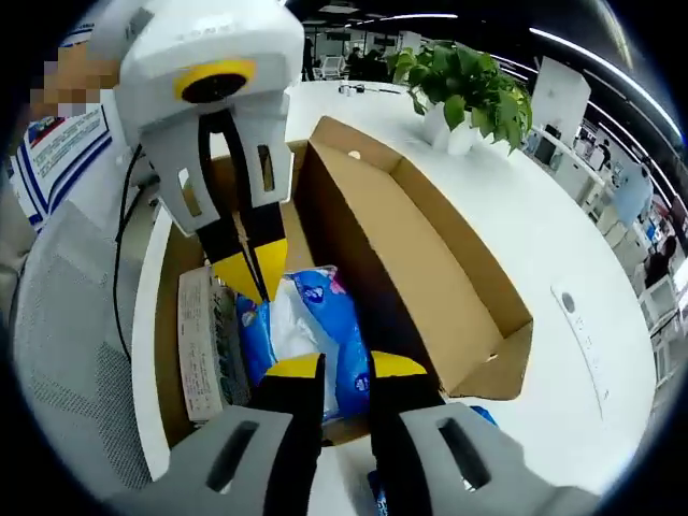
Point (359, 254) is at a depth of 6.7 inches.
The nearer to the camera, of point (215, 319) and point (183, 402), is point (183, 402).
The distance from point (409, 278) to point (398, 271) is 0.4 inches.
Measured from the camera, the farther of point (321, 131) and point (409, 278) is point (321, 131).
